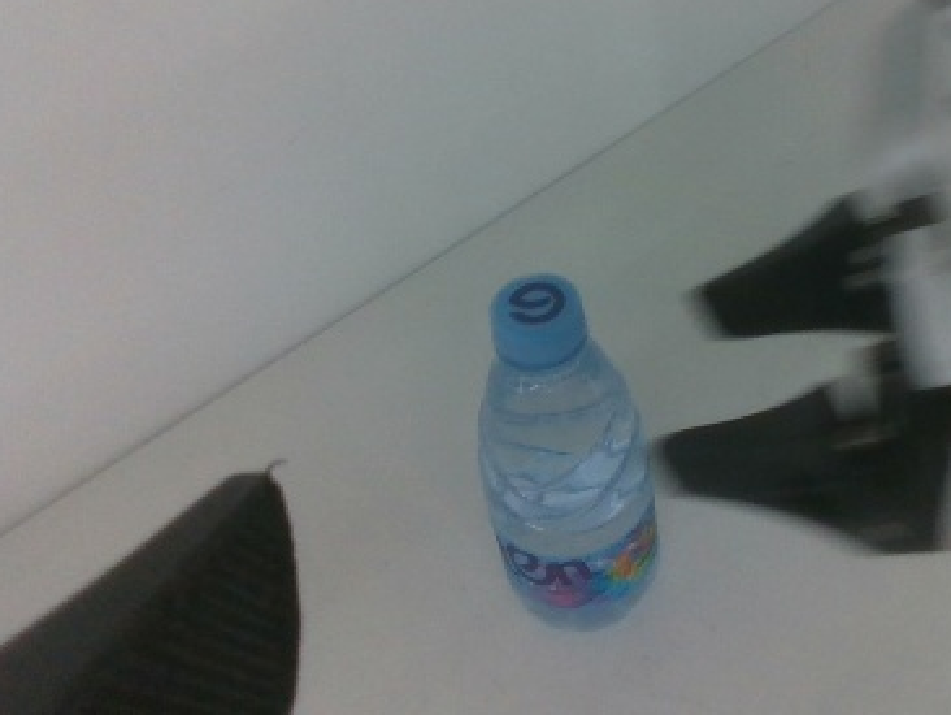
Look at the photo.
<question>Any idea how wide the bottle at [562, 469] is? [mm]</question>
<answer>Approximately 61 millimeters.</answer>
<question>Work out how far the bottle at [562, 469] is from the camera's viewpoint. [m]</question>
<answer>Approximately 0.409 meters.</answer>
